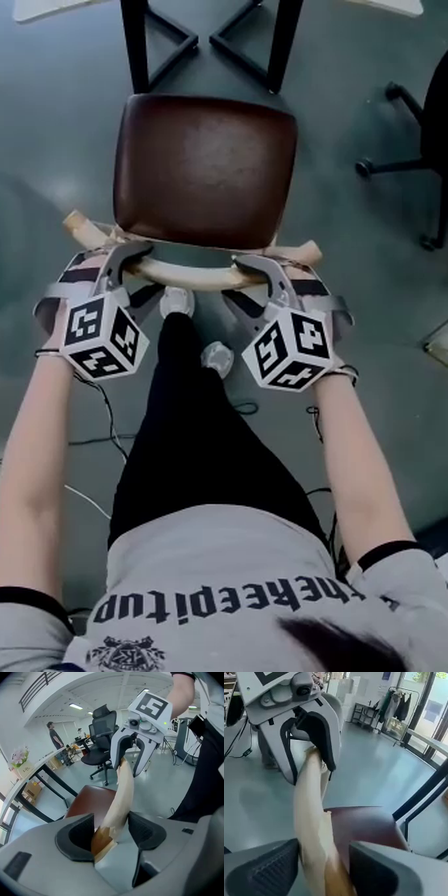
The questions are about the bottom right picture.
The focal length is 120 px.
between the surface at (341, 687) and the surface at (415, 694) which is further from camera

surface at (341, 687)

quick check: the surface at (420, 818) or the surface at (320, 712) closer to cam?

surface at (320, 712)

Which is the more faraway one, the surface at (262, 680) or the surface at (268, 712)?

surface at (268, 712)

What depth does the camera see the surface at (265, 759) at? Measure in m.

1.134

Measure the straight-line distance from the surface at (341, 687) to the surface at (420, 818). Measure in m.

4.986

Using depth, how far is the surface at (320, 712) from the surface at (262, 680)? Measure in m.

0.087

